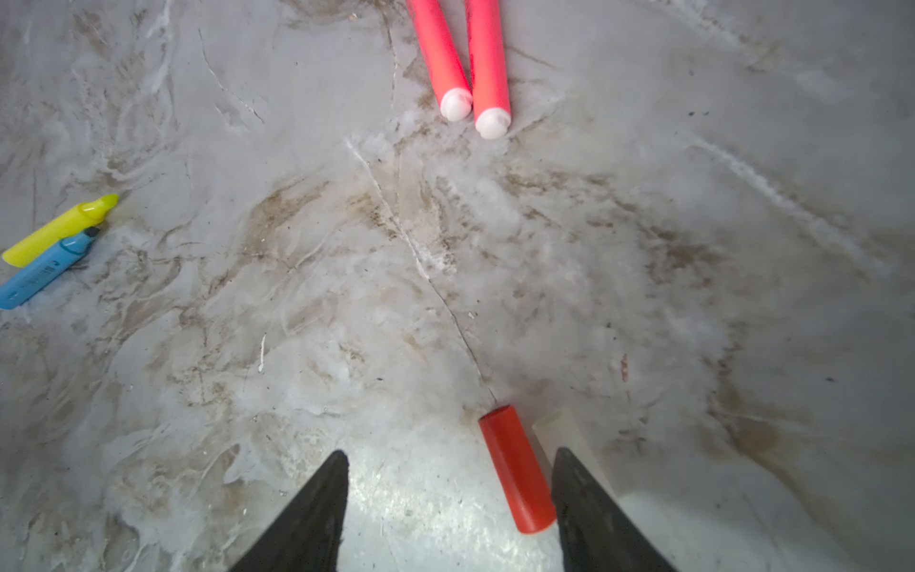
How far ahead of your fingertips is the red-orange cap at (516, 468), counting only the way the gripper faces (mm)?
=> about 14 mm
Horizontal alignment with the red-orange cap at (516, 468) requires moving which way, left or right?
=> right
